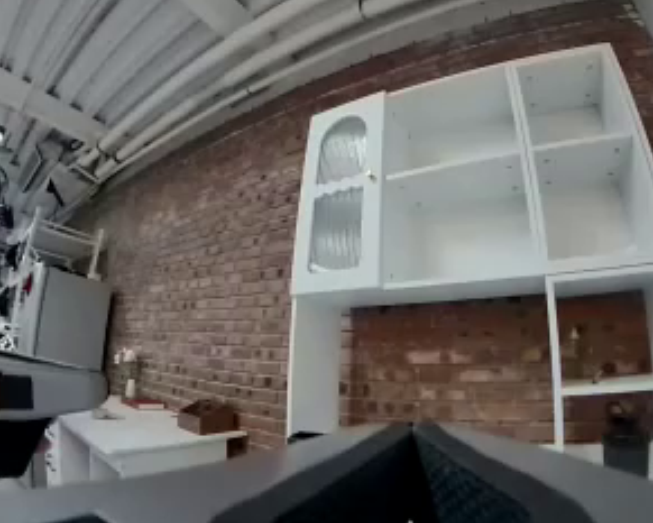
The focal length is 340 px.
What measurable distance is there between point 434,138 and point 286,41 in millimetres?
954

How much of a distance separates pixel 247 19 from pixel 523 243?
1.891 m

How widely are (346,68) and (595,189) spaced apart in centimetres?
139.0

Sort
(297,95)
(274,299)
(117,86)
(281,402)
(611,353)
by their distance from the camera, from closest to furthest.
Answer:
(611,353) → (281,402) → (274,299) → (297,95) → (117,86)

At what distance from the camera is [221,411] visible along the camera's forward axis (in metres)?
1.391

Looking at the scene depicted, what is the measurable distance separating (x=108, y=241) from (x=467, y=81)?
10.334 feet

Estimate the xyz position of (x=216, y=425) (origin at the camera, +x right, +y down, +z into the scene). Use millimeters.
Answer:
(-476, 670, 1353)

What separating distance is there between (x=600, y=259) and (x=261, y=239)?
1404mm

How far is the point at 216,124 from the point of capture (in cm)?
227.6

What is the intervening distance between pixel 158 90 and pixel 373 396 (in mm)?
2117

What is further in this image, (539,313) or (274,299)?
(274,299)

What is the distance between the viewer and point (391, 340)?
3.658 feet

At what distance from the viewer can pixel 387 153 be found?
963 mm

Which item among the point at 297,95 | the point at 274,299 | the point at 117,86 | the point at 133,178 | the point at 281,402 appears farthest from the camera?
the point at 133,178

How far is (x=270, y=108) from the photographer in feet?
6.364

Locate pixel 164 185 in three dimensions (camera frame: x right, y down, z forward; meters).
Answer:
(-1.215, -0.553, 2.485)

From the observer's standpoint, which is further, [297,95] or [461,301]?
[297,95]

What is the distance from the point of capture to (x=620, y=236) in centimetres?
69.6

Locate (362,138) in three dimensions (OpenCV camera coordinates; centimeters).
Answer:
(10.1, -38.1, 100.5)

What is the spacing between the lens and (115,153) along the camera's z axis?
266.3 centimetres

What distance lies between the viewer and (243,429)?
4.674ft

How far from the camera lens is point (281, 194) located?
1642mm

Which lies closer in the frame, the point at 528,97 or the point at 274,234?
the point at 528,97
